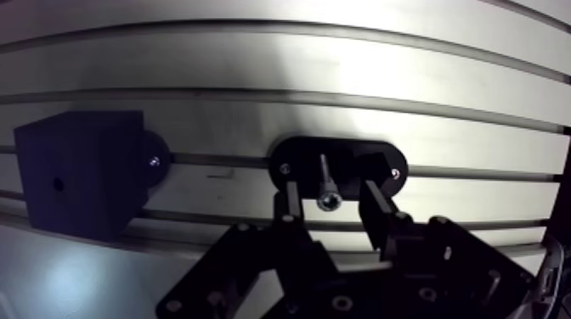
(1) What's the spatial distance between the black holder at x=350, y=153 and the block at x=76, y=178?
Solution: About 18.5 cm, straight-line.
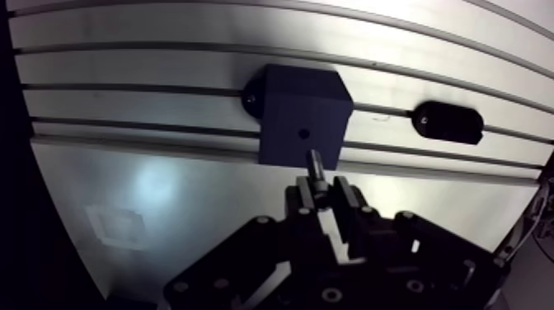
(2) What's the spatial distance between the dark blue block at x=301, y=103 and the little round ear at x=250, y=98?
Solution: About 7.7 cm, straight-line.
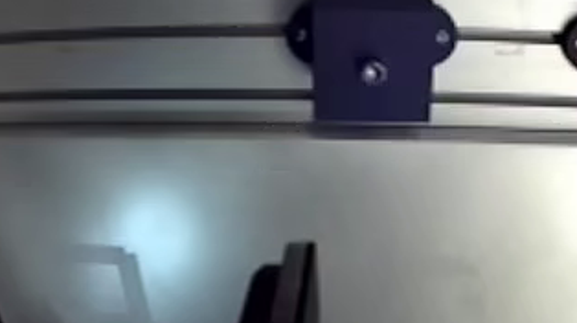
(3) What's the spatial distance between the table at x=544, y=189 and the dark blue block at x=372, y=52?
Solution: About 20.1 cm, straight-line.
